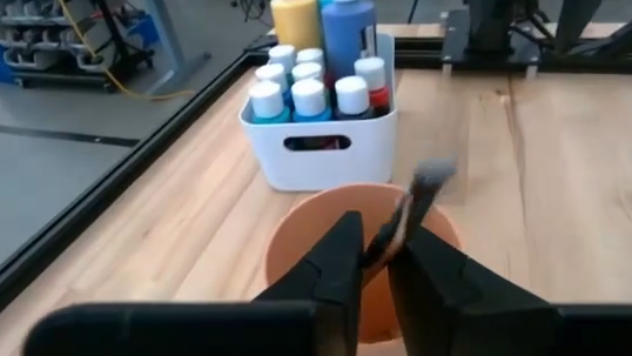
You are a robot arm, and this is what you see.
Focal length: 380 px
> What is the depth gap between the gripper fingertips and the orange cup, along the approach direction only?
approx. 58 millimetres
